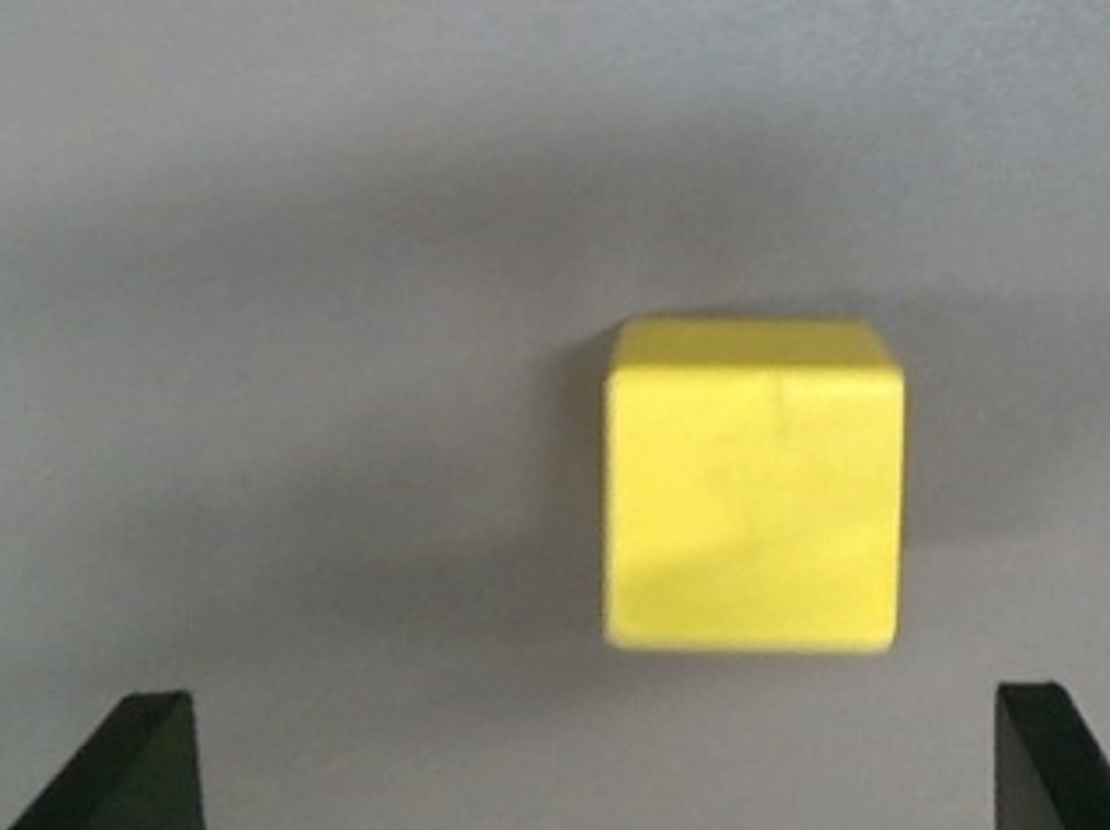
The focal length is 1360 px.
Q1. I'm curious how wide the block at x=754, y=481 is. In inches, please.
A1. 2.0 inches

